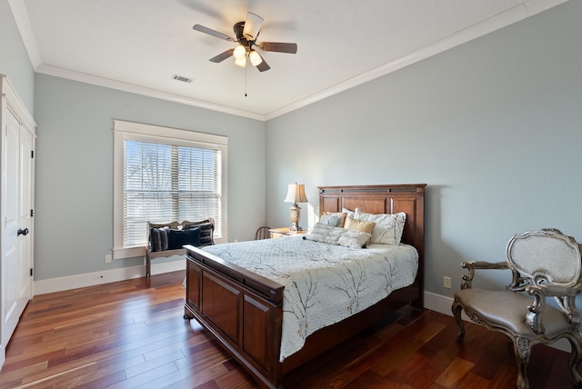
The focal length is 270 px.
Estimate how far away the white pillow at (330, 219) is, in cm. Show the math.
Opposite edges: (320, 217), (344, 221)
Real size ~ 32.0 cm
Apparent size = sqrt((344 - 320)**2 + (221 - 217)**2) = 24 px
Depth = focal length * real size / apparent size = 270 * 32.0 / 24 = 360.0 cm
